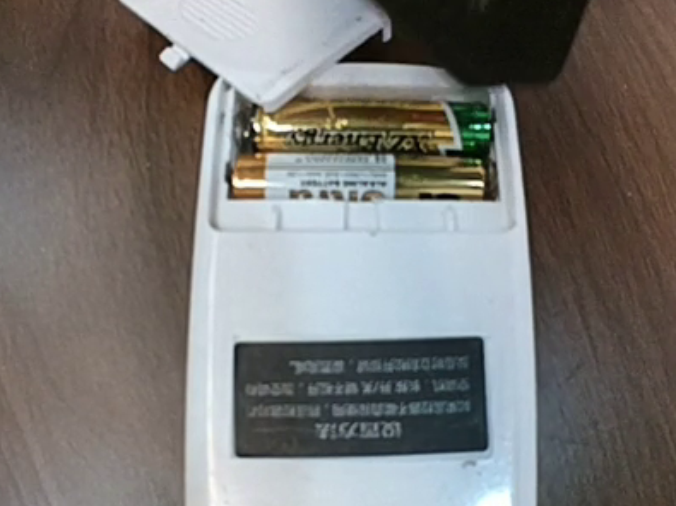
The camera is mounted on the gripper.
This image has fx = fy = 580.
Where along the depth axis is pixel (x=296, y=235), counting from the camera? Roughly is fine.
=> Approximately 9 centimetres.
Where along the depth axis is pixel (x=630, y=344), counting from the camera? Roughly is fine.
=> Approximately 11 centimetres.
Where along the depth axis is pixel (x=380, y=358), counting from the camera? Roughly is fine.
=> Approximately 8 centimetres.
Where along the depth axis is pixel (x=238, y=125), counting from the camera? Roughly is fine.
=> Approximately 10 centimetres.
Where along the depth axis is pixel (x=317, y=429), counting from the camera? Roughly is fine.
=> Approximately 8 centimetres.
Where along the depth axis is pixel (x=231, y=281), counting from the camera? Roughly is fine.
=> Approximately 9 centimetres.
